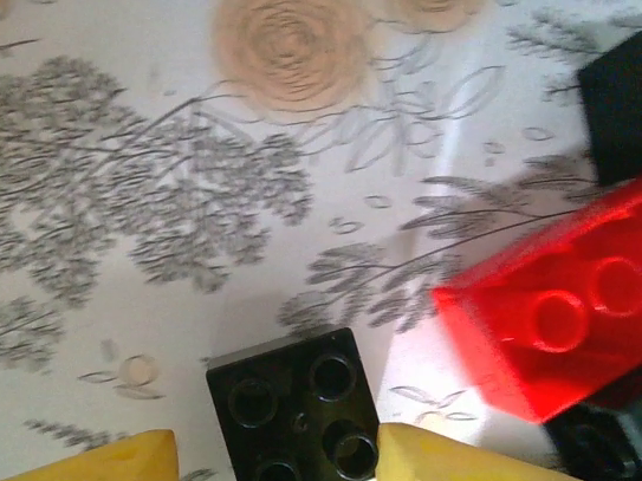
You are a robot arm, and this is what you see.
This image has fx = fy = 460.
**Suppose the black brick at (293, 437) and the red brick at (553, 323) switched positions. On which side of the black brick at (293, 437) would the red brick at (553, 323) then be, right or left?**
Left

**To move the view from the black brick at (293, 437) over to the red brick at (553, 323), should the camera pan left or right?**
Right

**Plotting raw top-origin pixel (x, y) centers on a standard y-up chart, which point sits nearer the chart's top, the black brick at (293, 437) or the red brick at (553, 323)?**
The black brick

